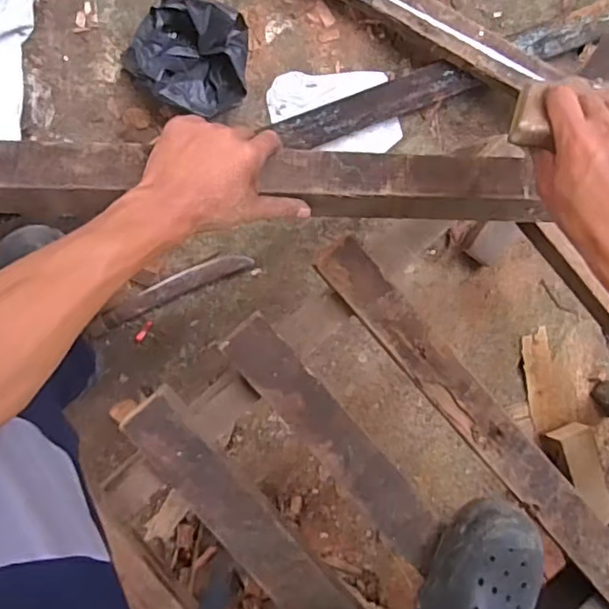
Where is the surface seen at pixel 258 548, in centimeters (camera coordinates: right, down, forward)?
(-5.1, 25.9, 71.2)

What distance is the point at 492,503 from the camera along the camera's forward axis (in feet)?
2.351

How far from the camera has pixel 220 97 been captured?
2.856 ft

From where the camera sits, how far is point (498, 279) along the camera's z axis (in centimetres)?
101.2

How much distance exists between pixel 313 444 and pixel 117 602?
294 mm

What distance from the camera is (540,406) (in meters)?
1.060

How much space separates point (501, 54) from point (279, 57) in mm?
350

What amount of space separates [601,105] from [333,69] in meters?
0.601

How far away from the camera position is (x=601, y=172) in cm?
36.7

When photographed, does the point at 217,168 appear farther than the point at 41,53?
No

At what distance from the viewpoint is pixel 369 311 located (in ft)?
2.225

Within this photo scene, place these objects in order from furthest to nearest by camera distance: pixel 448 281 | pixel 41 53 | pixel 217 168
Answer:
pixel 448 281, pixel 41 53, pixel 217 168

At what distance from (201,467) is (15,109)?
1.966 feet

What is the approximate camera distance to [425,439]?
106.0 cm

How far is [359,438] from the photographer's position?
2.333ft

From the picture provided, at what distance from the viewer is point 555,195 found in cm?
39.1

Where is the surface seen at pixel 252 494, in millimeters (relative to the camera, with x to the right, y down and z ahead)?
(-58, 202, 709)

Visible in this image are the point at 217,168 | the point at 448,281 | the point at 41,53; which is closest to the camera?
the point at 217,168

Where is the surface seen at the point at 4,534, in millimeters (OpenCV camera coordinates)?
(-196, 143, 419)

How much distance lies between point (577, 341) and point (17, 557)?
92.3 centimetres

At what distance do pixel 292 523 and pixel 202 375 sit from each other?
0.294 meters
